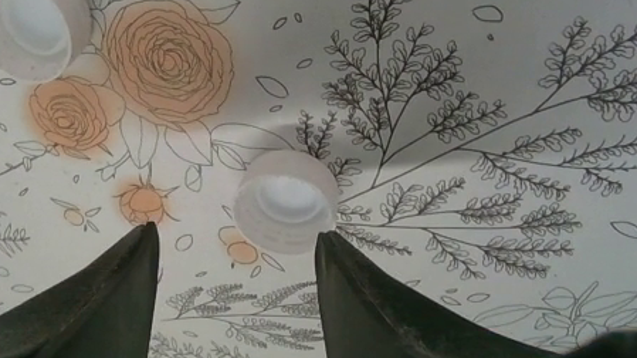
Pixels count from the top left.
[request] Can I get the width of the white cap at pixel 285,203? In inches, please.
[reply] 1.2 in
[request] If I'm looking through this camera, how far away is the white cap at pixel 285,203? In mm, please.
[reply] 170 mm
